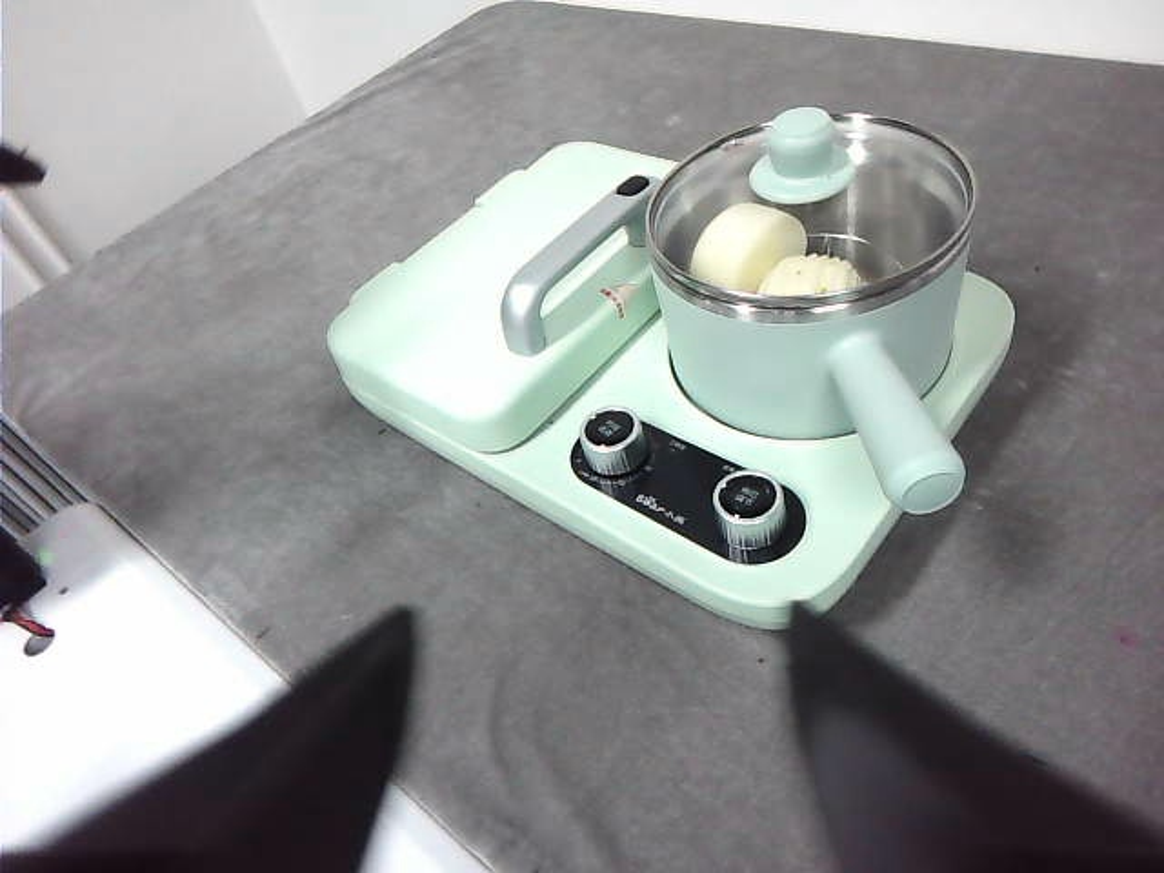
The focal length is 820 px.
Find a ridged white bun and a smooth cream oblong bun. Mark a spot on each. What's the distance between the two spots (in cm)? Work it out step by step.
Ridged white bun: at (812, 279), depth ~ 40.7 cm
Smooth cream oblong bun: at (742, 244), depth ~ 42.4 cm
Gap across the image ~ 3.8 cm
Depth gap = 42.4 - 40.7 = 1.7 cm
Total distance = sqrt(gap across the image**2 + depth gap**2) = sqrt(3.8**2 + 1.7**2) = 4.2 cm
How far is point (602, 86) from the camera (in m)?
0.862
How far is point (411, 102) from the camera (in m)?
0.927
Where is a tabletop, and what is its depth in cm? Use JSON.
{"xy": [219, 364], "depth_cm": 66.2}
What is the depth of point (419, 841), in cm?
37.8
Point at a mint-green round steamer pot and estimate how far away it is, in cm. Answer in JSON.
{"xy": [801, 355], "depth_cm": 37.5}
